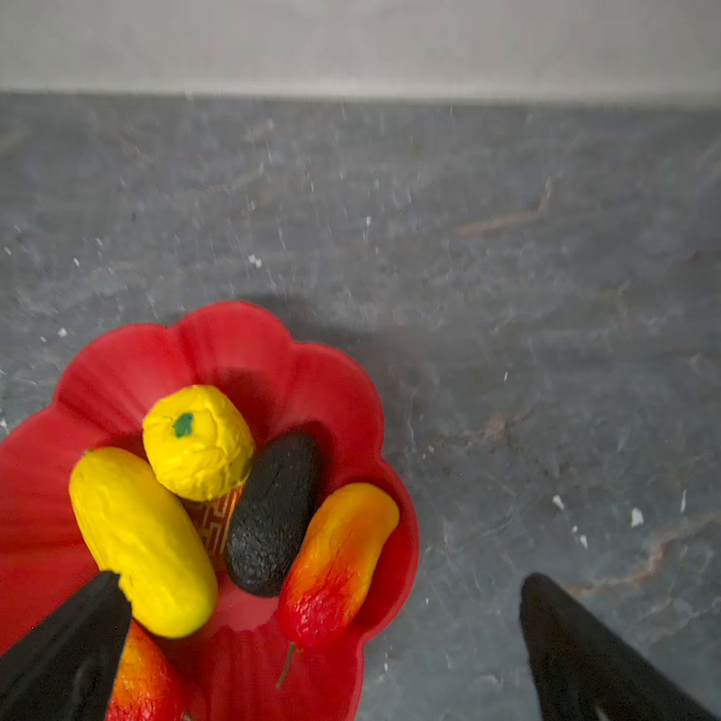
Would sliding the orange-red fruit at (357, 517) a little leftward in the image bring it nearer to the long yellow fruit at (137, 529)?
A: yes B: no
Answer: A
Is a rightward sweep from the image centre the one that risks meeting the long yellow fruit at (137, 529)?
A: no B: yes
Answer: A
